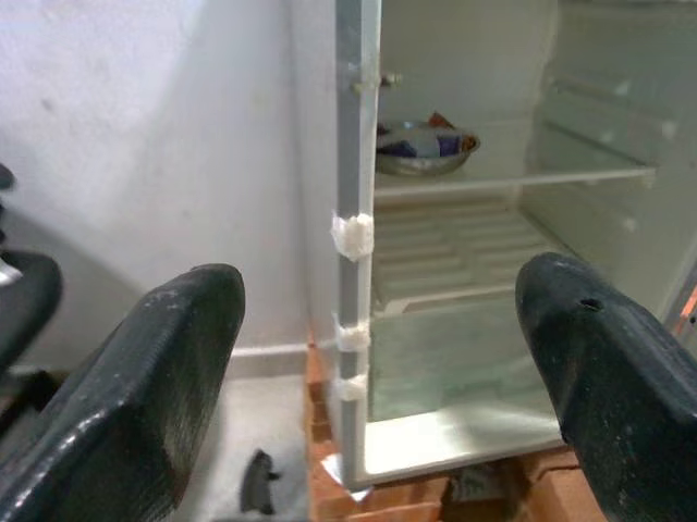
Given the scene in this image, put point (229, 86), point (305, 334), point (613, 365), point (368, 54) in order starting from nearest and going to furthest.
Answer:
point (613, 365), point (368, 54), point (229, 86), point (305, 334)

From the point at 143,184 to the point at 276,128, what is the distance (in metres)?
0.27

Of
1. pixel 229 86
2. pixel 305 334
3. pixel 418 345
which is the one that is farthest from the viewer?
pixel 305 334

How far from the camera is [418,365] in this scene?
67.3cm

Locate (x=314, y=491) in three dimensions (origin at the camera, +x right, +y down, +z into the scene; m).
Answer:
(-0.060, 0.376, 0.718)

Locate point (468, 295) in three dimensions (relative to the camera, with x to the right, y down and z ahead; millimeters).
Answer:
(161, 45, 600)

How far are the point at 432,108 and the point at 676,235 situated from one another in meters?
0.39

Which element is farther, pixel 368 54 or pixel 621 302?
pixel 368 54

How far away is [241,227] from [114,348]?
0.86m

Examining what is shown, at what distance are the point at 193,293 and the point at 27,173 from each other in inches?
36.22

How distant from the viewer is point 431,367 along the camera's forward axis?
68.1 cm

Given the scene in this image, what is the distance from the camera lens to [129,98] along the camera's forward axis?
29.22 inches

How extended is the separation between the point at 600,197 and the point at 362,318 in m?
0.43

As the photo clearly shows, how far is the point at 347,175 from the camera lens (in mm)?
382

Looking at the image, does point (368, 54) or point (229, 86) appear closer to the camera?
point (368, 54)

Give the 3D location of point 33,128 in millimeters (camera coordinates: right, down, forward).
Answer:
(-548, -232, 749)

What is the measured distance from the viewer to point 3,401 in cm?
95.7

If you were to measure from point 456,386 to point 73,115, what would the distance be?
2.610ft

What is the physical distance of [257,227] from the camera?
90.0 centimetres

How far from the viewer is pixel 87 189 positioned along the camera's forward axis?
0.82 metres

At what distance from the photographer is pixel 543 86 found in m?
0.73

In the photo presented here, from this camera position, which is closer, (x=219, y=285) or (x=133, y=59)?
(x=219, y=285)

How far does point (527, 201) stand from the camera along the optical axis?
82.2 cm
